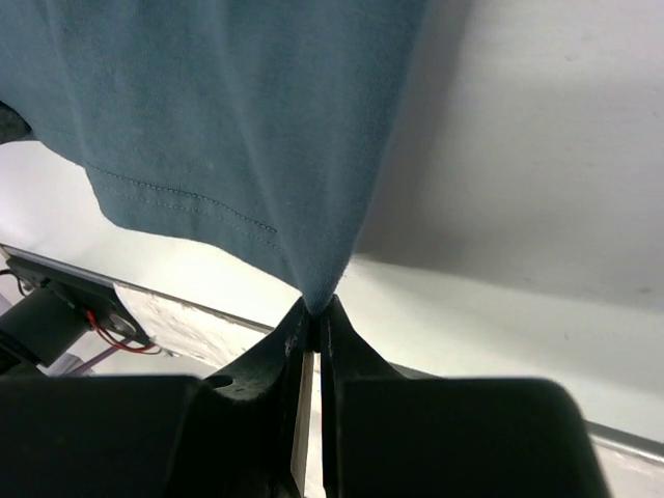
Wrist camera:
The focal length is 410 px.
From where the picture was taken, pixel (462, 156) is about 0.113 m away.
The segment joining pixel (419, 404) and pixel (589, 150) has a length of 0.091 m.
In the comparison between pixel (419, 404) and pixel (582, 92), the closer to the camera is pixel (419, 404).
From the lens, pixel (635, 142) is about 0.091 m away.
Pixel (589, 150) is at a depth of 0.097 m.
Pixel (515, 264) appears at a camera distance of 0.129 m.
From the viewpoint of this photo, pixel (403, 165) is 0.124 m away.
